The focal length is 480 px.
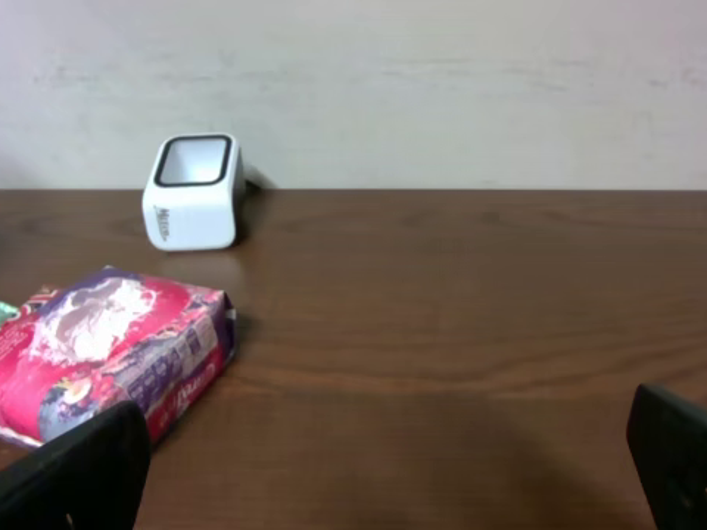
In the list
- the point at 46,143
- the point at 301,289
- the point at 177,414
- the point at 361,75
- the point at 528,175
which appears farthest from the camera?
the point at 46,143

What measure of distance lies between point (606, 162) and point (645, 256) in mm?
168

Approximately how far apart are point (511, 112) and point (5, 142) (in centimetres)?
63.8

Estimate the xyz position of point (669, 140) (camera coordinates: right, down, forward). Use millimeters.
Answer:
(377, -148, 546)

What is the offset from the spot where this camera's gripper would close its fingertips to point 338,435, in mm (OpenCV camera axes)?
(-14, 70, 199)

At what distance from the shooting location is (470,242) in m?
0.49

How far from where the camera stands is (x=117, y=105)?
0.59 m

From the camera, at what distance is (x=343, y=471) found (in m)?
0.27

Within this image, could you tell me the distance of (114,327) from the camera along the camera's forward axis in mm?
300

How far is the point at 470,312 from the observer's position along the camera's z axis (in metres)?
0.39

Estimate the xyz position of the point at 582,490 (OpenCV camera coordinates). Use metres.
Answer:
(0.125, 0.123, 0.253)

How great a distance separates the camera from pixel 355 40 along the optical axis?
0.52 meters

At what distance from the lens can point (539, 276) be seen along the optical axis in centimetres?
43.0

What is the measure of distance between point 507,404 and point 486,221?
0.26 meters

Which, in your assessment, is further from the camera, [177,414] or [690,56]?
[690,56]

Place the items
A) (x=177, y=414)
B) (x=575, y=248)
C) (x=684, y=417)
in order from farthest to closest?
1. (x=575, y=248)
2. (x=177, y=414)
3. (x=684, y=417)

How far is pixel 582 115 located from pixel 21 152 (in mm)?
705

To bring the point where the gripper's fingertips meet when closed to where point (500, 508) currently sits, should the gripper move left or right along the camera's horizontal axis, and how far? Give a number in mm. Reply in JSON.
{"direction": "right", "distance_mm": 73}

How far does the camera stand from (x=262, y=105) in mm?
570

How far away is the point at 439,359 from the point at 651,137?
0.42m

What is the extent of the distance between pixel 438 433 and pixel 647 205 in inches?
16.69

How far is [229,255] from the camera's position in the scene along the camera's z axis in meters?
0.48

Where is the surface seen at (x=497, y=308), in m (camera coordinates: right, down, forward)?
(0.120, 0.036, 0.392)

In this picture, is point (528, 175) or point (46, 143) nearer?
point (528, 175)

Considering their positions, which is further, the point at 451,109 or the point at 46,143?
the point at 46,143

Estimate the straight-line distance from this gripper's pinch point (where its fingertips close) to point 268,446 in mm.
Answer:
216

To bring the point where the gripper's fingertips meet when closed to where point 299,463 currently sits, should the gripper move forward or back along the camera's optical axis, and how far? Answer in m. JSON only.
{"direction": "forward", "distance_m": 0.184}
